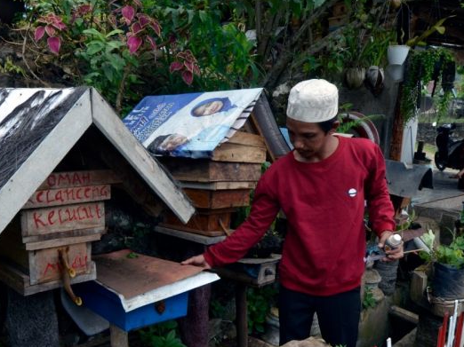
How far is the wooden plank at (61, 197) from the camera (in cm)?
206.1
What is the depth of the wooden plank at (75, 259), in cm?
209.4
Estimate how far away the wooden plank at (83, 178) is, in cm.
209.4
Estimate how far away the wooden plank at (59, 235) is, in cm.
206.8
